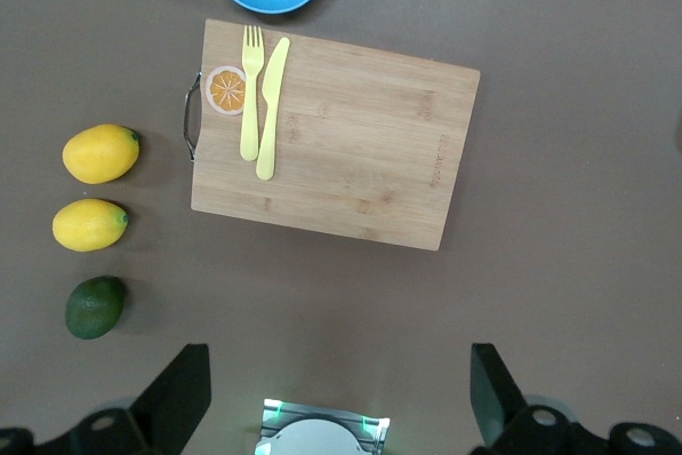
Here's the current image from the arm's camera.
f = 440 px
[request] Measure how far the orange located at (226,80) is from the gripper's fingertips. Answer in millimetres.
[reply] Right now, the orange located at (226,80) is 429 millimetres from the gripper tips.
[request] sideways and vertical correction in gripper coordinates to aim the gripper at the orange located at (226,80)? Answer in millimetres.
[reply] The alignment correction needed for the orange located at (226,80) in the gripper's frame is 157 millimetres left and 154 millimetres up.
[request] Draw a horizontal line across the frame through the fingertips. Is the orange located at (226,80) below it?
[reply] No.
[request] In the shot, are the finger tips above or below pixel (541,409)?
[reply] In the shot, the finger tips are above pixel (541,409).
